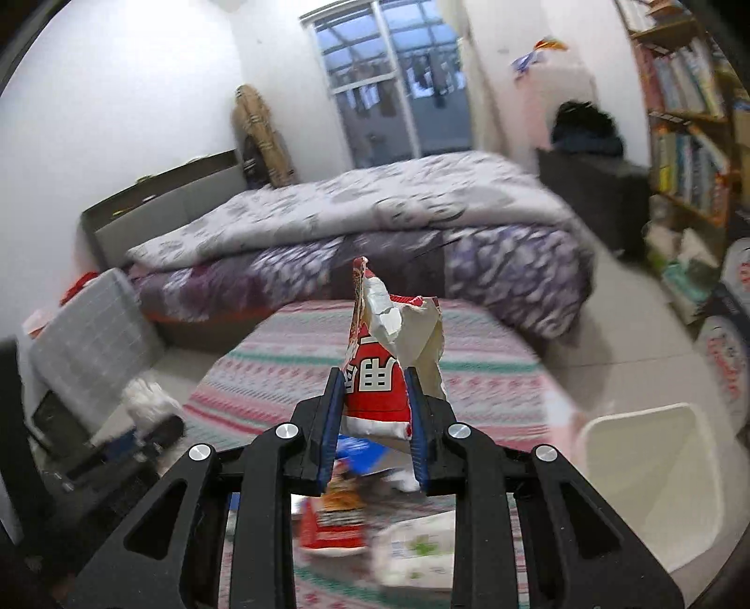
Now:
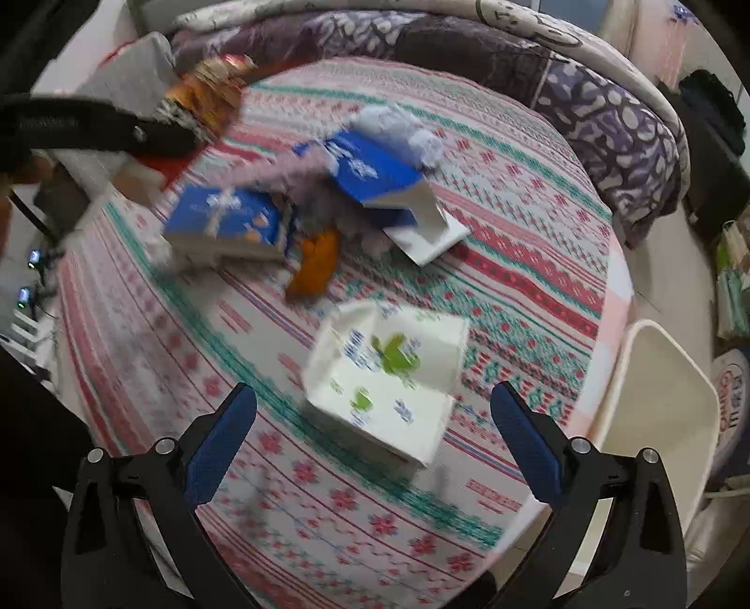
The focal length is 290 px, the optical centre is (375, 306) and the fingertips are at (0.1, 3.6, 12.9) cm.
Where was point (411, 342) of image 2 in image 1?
[430, 536]
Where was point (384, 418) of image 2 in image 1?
[431, 577]
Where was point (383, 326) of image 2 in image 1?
[410, 534]
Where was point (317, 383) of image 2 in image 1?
[385, 575]
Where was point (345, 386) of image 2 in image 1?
[403, 570]
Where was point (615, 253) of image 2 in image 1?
[548, 393]
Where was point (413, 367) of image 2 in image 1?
[436, 547]
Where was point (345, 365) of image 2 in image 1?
[398, 560]
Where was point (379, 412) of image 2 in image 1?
[427, 575]
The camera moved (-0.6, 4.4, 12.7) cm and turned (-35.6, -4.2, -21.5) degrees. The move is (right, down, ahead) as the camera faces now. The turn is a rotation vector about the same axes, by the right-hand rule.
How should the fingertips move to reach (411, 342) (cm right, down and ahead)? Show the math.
Match in image 1: (430, 536)
Lens distortion: too large to triangulate
Depth by eye ~ 15.2 cm
Right of the camera = (x - centre x) * depth / focal length = (411 - 375) * 15.2 / 290 = 1.9 cm
Down from the camera = (y - centre y) * depth / focal length = (342 - 306) * 15.2 / 290 = 1.9 cm
Offset = (right, down, depth) - fingertips = (1.9, 1.9, 15.2) - (0.1, 3.6, 12.9) = (1.8, -1.7, 2.3) cm
Between the fingers? no
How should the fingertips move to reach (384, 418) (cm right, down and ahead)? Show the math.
Match in image 1: (431, 577)
Lens distortion: too large to triangulate
Depth by eye ~ 13.2 cm
Right of the camera ~ 0.4 cm
Down from the camera ~ 5.4 cm
Offset = (right, down, depth) - fingertips = (0.4, 5.4, 13.2) - (0.1, 3.6, 12.9) = (0.3, 1.8, 0.3) cm
Between the fingers? maybe
